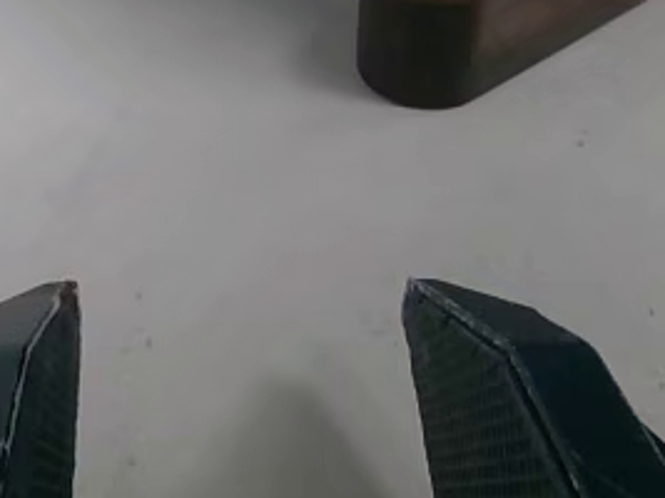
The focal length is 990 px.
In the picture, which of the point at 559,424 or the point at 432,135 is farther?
the point at 432,135

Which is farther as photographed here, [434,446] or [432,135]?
[432,135]

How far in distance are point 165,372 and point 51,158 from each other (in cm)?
5.3

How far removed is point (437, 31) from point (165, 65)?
5.3 cm

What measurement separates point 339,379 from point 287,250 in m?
0.027

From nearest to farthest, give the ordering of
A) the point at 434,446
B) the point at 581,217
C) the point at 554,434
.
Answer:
the point at 554,434 < the point at 434,446 < the point at 581,217

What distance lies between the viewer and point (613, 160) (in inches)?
6.55

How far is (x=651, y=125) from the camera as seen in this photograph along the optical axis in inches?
6.86

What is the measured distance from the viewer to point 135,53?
0.610ft

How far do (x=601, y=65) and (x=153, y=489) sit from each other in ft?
0.382

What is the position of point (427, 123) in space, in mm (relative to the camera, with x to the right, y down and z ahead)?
(15, -21, 171)

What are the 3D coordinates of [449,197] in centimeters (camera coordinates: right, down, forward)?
(1.8, -0.8, 15.8)

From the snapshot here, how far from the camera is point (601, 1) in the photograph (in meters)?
0.183

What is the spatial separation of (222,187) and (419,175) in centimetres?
3.1

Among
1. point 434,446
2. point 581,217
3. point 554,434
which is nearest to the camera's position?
point 554,434

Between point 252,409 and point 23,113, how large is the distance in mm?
80

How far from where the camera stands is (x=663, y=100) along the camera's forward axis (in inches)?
7.06

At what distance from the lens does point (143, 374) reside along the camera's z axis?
12.6cm

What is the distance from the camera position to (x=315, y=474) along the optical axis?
116mm

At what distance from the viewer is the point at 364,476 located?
116 mm

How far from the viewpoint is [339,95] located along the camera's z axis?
0.177 metres

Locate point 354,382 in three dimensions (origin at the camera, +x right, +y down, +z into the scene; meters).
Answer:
(0.002, 0.017, 0.126)
